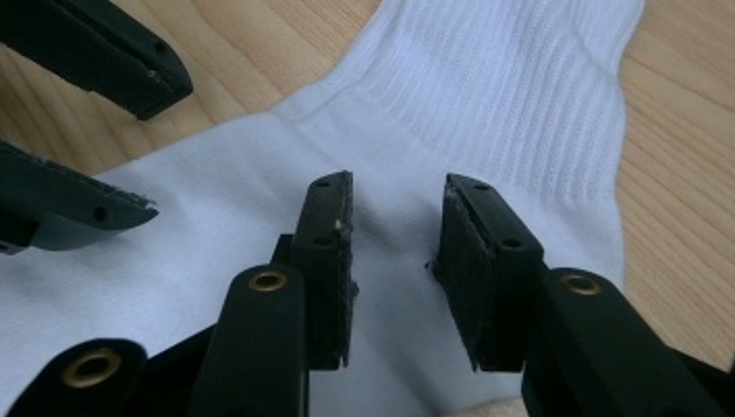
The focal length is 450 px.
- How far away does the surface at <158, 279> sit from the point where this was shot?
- 10.6 cm from the camera.
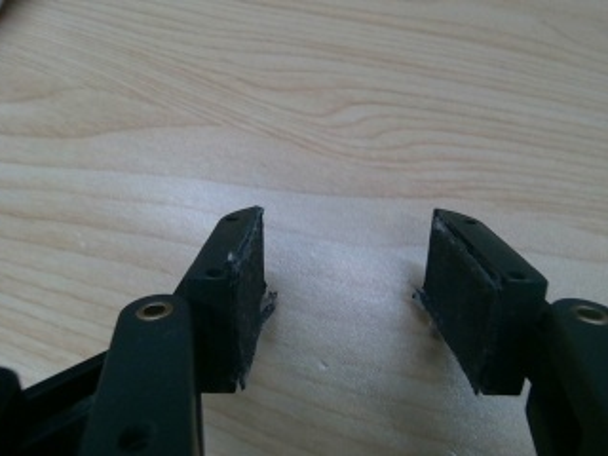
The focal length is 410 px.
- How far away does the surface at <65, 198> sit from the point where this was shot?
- 12.6 cm from the camera.
